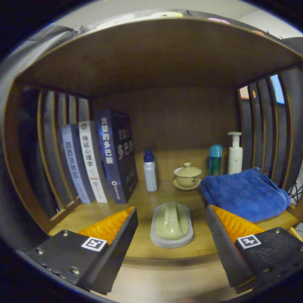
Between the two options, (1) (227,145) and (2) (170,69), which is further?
(1) (227,145)

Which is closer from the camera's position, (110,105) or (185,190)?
(185,190)

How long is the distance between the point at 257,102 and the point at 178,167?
0.358 m

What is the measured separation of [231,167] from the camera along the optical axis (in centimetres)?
35.8

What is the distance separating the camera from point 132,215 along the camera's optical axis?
12.3cm

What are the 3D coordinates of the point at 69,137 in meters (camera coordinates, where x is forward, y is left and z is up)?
(0.305, 0.212, 0.044)

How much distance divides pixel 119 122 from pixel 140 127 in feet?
0.369

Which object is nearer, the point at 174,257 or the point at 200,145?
the point at 174,257

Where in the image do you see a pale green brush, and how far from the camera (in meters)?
[171,223], 0.183 meters

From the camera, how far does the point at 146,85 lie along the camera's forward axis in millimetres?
388

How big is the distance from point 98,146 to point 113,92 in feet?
0.754

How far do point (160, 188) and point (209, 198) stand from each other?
0.589 feet

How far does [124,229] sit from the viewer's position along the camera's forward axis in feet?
0.318

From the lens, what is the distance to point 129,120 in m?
0.442

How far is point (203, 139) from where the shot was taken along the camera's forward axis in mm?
439

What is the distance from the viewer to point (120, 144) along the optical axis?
0.356 meters

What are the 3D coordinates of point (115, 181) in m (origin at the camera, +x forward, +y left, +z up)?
(0.324, 0.089, -0.083)

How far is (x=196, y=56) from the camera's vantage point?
197 mm
